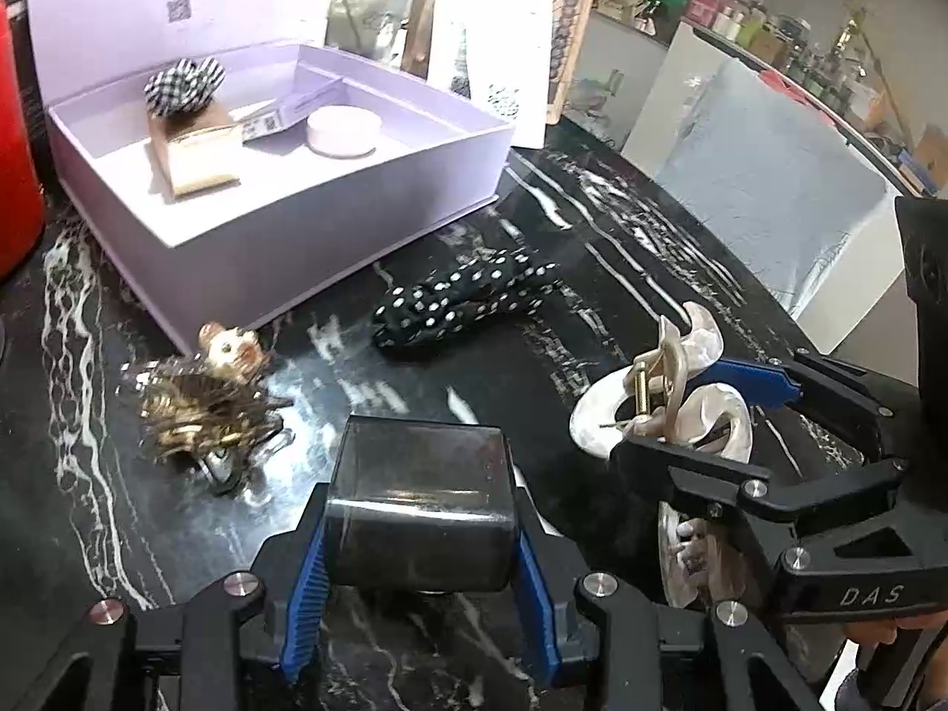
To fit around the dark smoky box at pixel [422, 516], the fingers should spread 4.2 centimetres.
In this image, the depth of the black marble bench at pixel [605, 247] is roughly 28.7 centimetres.
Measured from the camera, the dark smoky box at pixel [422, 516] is 9.4 centimetres away.
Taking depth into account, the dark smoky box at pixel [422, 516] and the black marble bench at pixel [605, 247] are 26.1 centimetres apart.
